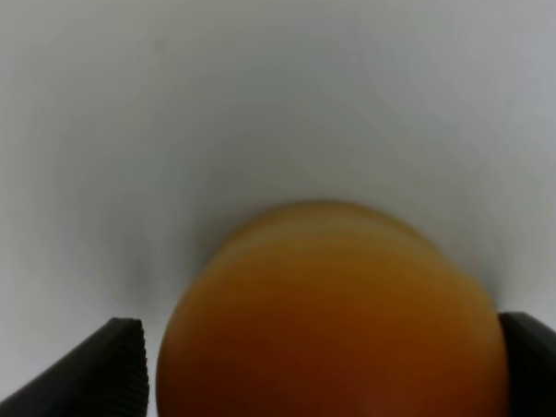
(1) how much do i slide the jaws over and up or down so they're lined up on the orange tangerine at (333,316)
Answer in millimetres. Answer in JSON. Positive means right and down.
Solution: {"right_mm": 2, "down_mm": -22}
